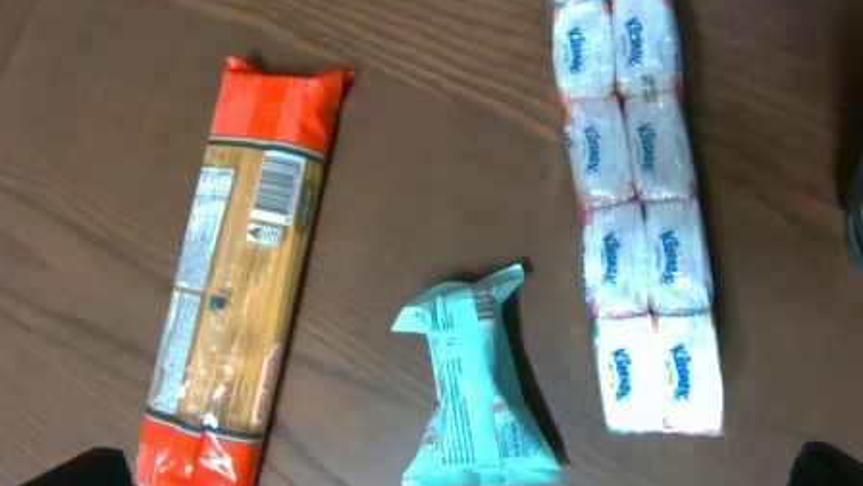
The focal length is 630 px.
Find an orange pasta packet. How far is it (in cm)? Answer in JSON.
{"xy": [276, 110], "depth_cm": 39.7}
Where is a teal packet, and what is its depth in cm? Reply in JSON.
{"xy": [486, 450], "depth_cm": 33.3}
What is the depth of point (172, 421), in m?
0.382
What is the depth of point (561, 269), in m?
0.369
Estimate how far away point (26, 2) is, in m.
0.509
